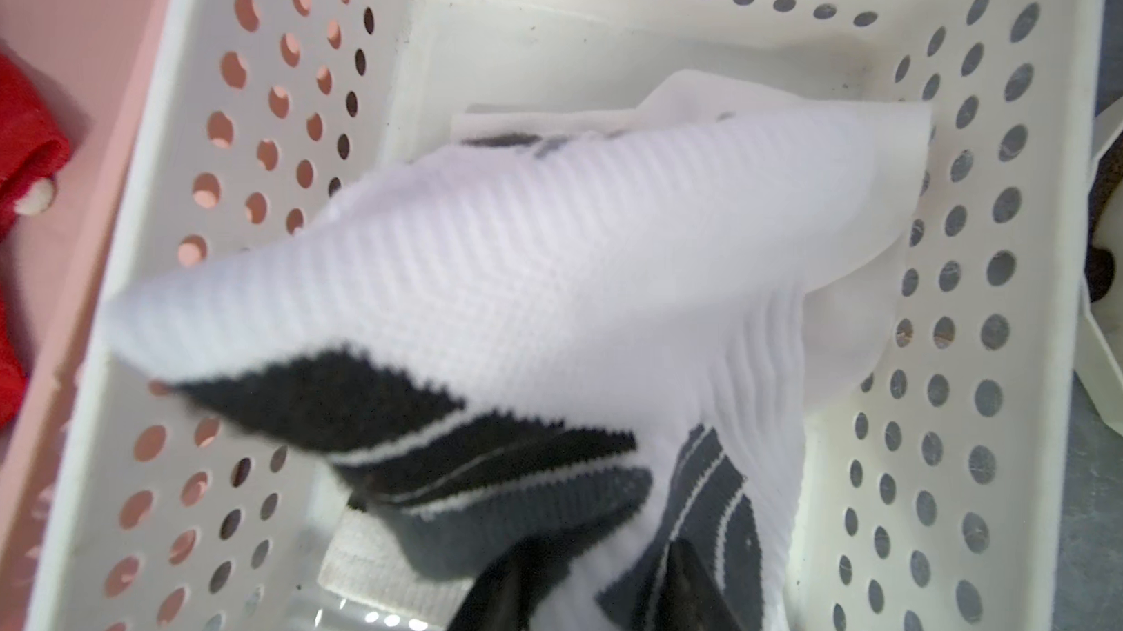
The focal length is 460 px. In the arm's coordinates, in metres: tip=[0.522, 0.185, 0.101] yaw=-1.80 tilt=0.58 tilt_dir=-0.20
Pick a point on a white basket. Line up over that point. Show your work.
White basket: at (920, 598)
Where the gripper would land: (592, 571)
Offset right in the image ≈ 0.086 m
Offset up in the image ≈ -0.018 m
Image right, in the arm's axes = (cos(yaw), sin(yaw)) = (cos(-1.80), sin(-1.80)) = (-0.227, -0.974)
Image up, in the arm's axes = (-sin(yaw), cos(yaw)) = (0.974, -0.227)
Move = offset right * image right + offset up * image up = 0.086 * (-0.227, -0.974) + (-0.018) * (0.974, -0.227) = (-0.037, -0.080) m
Target = tip + move = (0.522, 0.185) + (-0.037, -0.080) = (0.485, 0.105) m
Length of the move = sqrt((-0.037)^2 + (-0.080)^2) = 0.088 m
Lined up before moving (within 0.02 m)? 0.088 >= 0.02, so no
